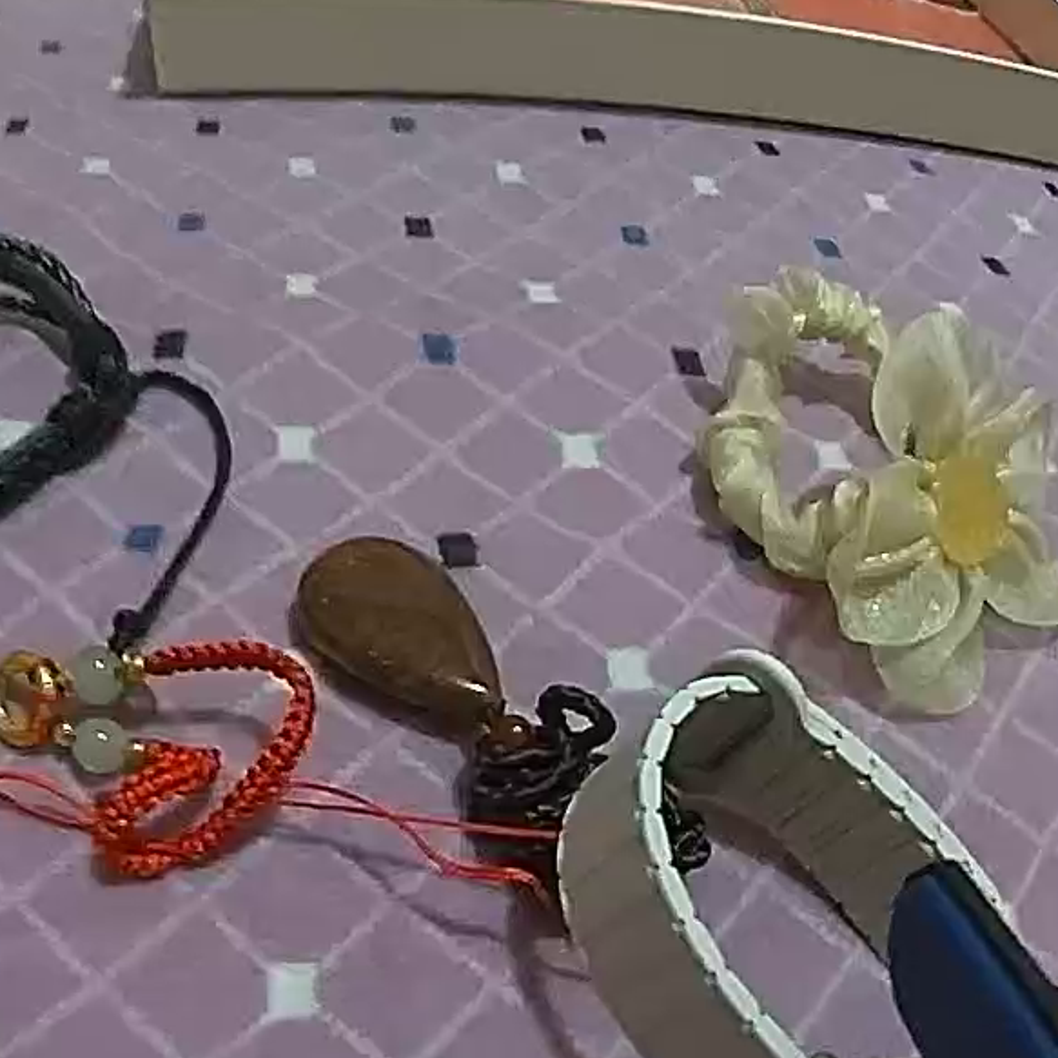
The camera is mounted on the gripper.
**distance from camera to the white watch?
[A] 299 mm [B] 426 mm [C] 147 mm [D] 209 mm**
[C]

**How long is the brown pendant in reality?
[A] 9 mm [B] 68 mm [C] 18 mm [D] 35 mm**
[D]

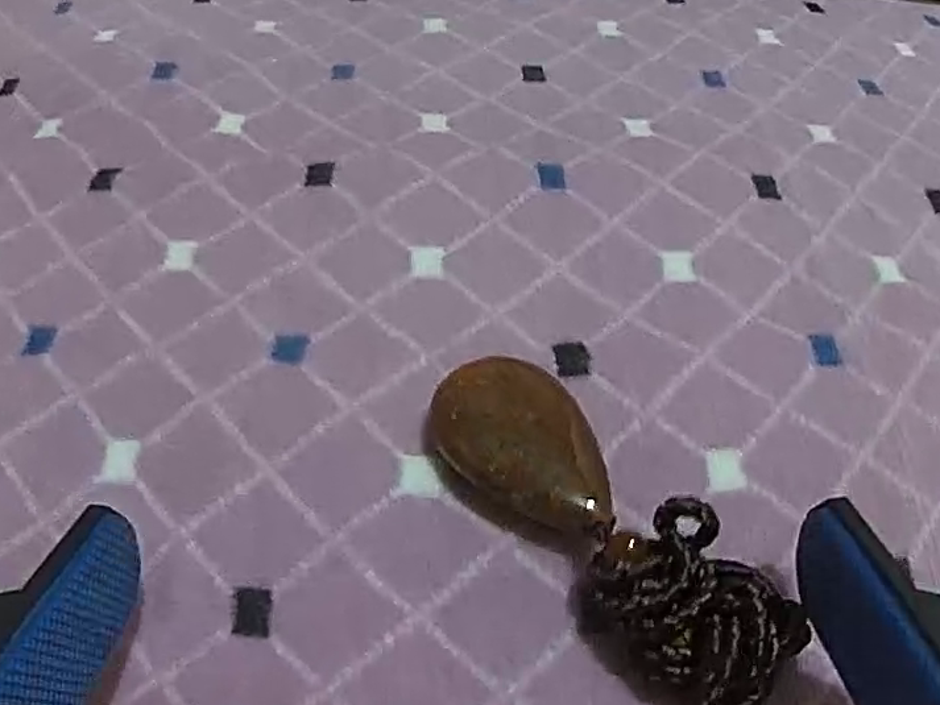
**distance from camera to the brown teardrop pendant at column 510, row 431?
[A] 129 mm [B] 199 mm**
[A]

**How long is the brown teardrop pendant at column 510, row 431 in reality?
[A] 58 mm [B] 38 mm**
[B]

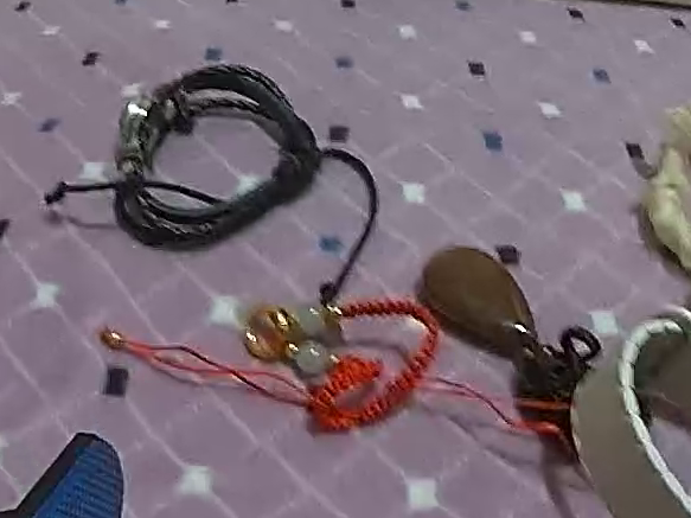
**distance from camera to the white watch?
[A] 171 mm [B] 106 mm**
[A]

